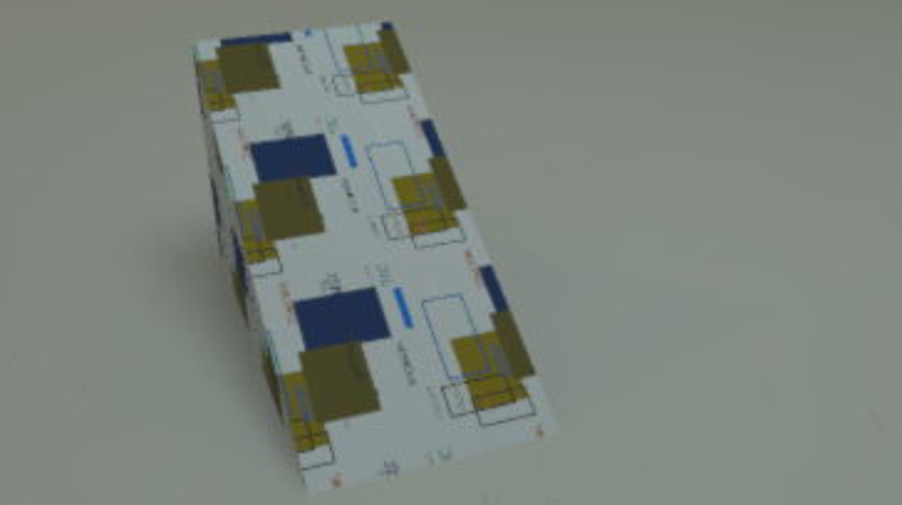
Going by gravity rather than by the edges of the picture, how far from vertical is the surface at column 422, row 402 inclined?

around 63 degrees

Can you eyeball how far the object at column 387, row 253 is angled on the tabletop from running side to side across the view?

around 71 degrees

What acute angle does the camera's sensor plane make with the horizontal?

around 64 degrees

